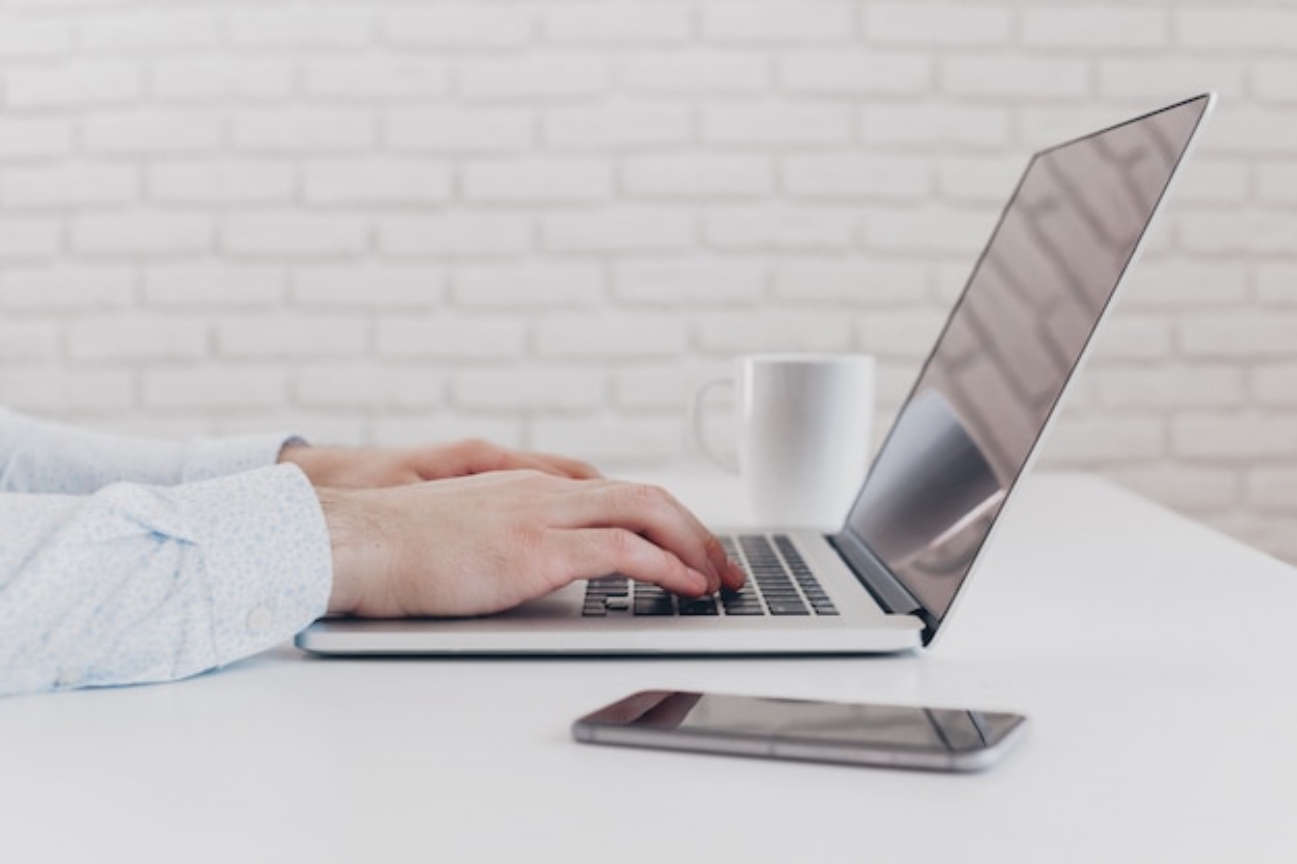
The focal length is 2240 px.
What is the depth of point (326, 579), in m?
0.84
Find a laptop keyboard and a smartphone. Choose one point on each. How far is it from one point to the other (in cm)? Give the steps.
Laptop keyboard: pixel (753, 599), depth ≈ 90.2 cm
Smartphone: pixel (804, 728), depth ≈ 70.9 cm
Difference across the image ≈ 2.7 cm
Depth difference = 90.2 - 70.9 = 19.3 cm
Straight-line distance = sqrt(difference across the image^2 + depth difference^2) = sqrt(2.7^2 + 19.3^2) = 19.5 cm
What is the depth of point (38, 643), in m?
0.79
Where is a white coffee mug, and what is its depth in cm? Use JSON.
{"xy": [798, 434], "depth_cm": 119.7}
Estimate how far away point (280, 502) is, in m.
0.84
